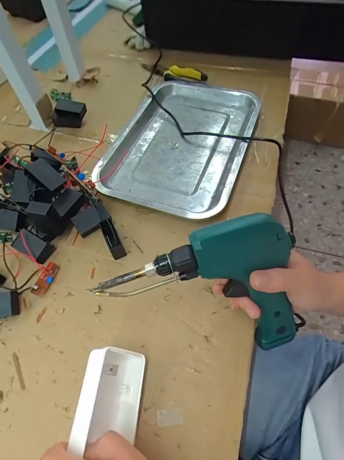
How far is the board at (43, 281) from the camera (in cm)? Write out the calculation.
Edge pixels: (55, 263), (36, 295)
Physical size: about 4.7 cm
Apparent size = sqrt((55 - 36)^2 + (295 - 263)^2) = 37 px
Focal length: about 260 px
Depth = focal length * physical size / apparent size = 260 * 4.7 / 37 = 33.0 cm
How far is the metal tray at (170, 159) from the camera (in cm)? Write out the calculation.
Edge pixels: (199, 84), (152, 209)
Physical size: about 22.4 cm
Apparent size = sqrt((199 - 152)^2 + (209 - 84)^2) = 134 px
Depth = focal length * physical size / apparent size = 260 * 22.4 / 134 = 43.5 cm
